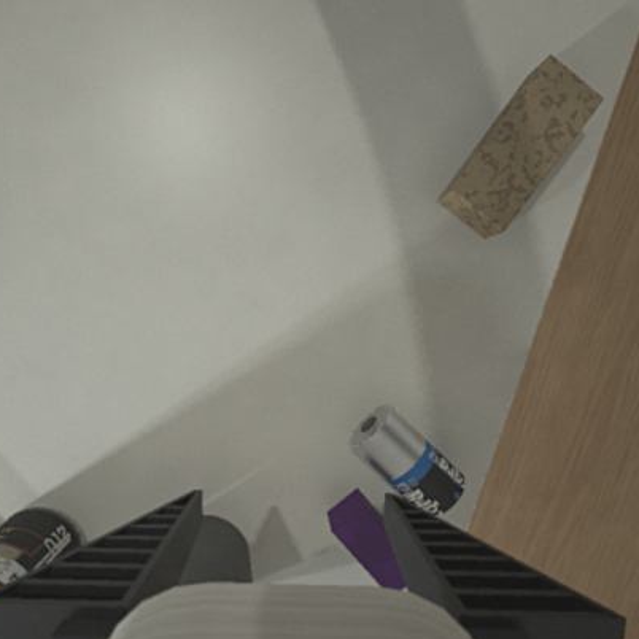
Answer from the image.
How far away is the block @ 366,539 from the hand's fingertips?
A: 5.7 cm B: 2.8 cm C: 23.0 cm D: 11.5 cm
D
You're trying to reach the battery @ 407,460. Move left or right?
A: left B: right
B
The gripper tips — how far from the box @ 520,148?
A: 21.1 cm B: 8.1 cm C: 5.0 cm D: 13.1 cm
A
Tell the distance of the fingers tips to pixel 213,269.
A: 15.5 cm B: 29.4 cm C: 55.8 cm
A
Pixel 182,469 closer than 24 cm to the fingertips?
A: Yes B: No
A
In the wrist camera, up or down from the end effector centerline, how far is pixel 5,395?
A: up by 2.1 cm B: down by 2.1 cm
A
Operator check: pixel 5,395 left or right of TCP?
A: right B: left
B
